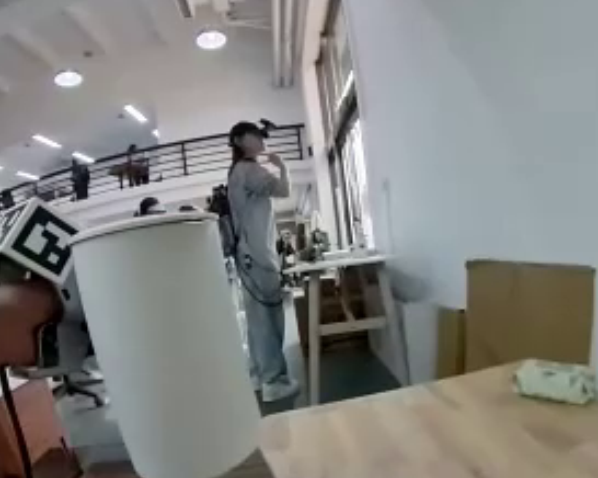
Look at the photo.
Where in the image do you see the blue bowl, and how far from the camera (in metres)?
can't see any blue bowl
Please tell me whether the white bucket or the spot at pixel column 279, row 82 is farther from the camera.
spot at pixel column 279, row 82
